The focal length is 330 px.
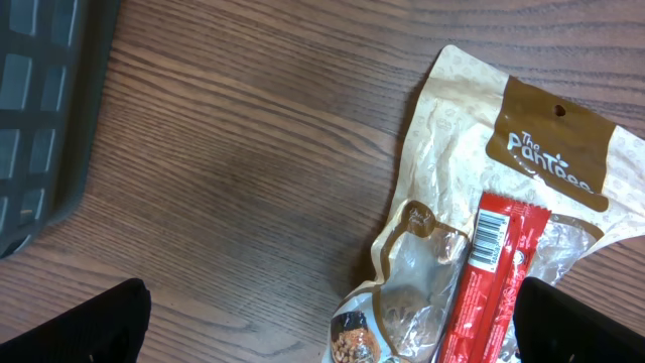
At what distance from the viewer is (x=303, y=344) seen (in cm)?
24.1

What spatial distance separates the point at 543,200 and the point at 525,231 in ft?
0.06

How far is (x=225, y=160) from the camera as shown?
0.749 feet

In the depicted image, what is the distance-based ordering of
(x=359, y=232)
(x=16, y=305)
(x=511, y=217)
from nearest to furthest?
1. (x=511, y=217)
2. (x=359, y=232)
3. (x=16, y=305)

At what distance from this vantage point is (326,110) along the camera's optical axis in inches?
8.55

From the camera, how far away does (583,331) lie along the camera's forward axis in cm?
6.6

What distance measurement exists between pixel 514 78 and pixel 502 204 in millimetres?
82

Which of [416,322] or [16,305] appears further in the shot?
[16,305]

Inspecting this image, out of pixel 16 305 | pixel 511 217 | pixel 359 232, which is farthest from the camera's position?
pixel 16 305

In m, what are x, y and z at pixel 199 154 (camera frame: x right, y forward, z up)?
(-0.087, 0.229, 0.019)

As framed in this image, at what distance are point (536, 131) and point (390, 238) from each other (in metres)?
0.11

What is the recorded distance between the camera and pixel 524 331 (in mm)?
85

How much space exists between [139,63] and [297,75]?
111 mm

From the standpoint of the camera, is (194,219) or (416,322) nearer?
(416,322)

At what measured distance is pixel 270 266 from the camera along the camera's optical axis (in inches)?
9.27

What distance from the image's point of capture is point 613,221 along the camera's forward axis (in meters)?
0.18

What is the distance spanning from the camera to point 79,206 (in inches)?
9.60

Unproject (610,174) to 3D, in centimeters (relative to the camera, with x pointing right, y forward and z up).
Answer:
(16.4, 18.6, 0.4)

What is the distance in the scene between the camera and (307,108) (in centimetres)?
21.8

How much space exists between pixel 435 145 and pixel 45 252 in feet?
0.98

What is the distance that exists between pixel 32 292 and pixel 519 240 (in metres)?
0.35

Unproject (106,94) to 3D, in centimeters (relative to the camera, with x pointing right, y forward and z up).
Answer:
(-15.4, 23.0, 6.2)

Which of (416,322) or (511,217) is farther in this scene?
(416,322)
